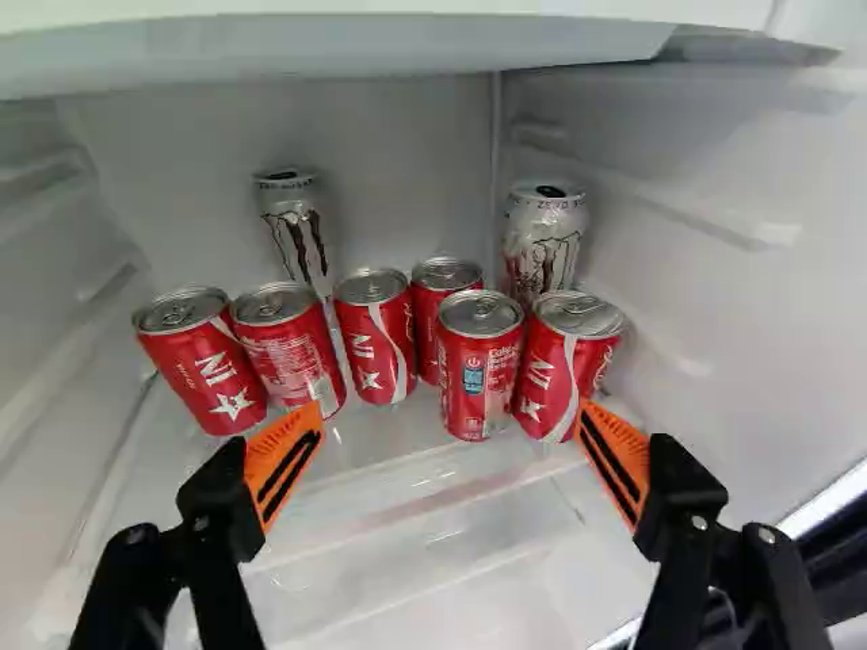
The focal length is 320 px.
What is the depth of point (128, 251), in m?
0.288
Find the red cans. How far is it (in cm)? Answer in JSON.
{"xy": [375, 337], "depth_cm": 23.2}
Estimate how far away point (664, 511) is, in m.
0.110
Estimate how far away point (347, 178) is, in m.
0.325
